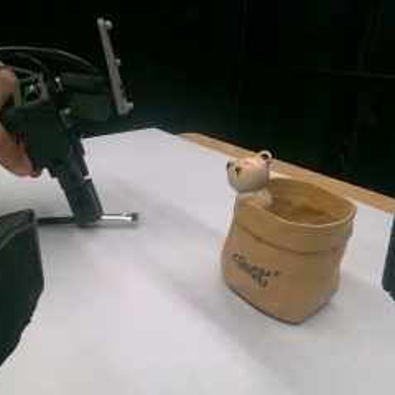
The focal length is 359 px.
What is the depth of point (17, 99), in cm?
28.0
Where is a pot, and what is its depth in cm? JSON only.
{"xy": [287, 254], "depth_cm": 22.2}
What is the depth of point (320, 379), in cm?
20.3
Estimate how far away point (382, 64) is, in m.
1.62
